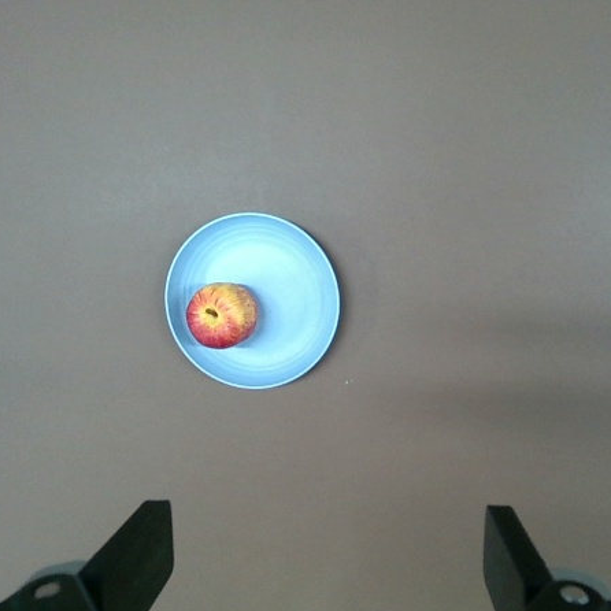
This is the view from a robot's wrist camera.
<question>sideways offset the apple near <223, 308> vs gripper
(in mm) Answer in JSON. Count right as positive.</question>
<answer>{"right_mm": -138}</answer>
<question>Compute the distance along the gripper's forward axis from the finger tips to the apple near <223, 308>. (in mm) Answer in JSON.</question>
<answer>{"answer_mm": 404}</answer>
<question>In camera terms, does the TCP go up or down to point at the apple near <223, 308>? Answer in JSON.</question>
<answer>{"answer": "up"}</answer>
